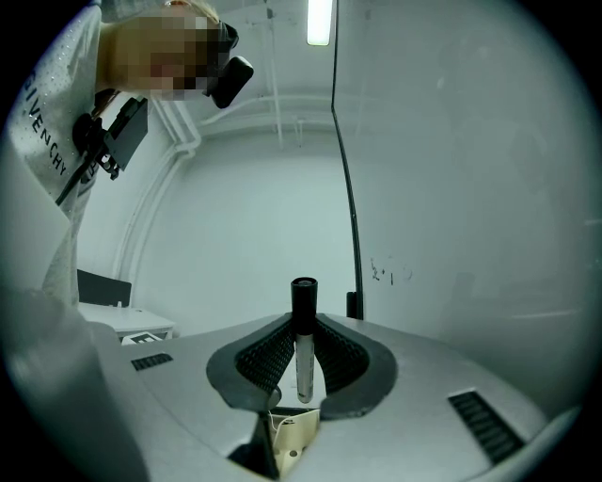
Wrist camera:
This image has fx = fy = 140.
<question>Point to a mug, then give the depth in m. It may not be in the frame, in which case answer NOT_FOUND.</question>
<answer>NOT_FOUND</answer>
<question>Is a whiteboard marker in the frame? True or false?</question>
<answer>True</answer>
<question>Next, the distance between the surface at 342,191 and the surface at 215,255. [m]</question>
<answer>1.7 metres</answer>
